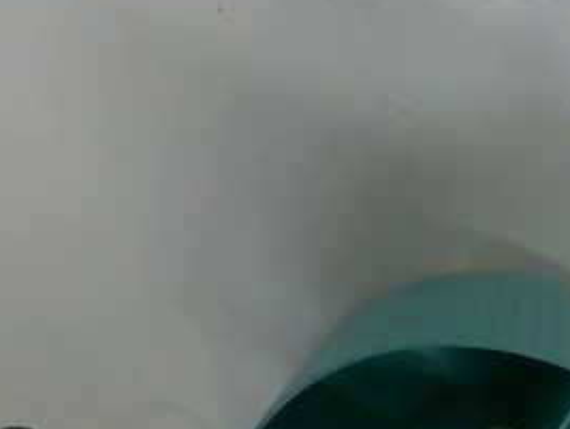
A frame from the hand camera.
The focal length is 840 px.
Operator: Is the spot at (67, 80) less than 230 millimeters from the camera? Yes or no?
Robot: no
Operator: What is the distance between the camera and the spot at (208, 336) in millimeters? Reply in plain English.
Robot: 346 millimeters, roughly.
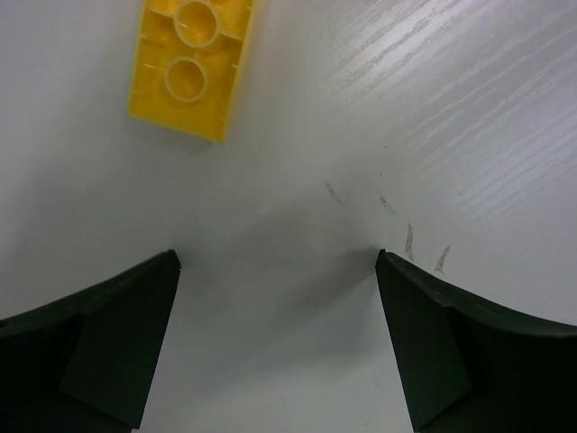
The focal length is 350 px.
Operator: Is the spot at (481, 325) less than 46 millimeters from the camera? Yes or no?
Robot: no
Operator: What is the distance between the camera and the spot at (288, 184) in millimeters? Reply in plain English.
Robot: 138 millimeters, roughly.
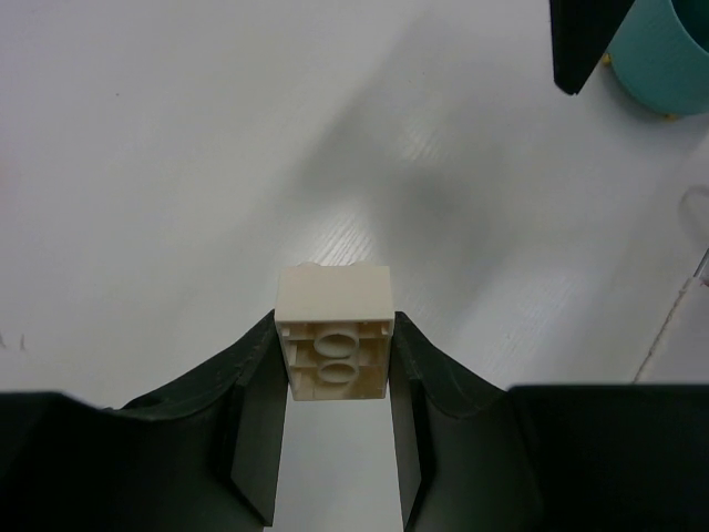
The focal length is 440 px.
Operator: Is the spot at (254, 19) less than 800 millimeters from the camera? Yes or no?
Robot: yes
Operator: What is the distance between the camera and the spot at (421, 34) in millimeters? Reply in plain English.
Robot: 434 millimeters, roughly.
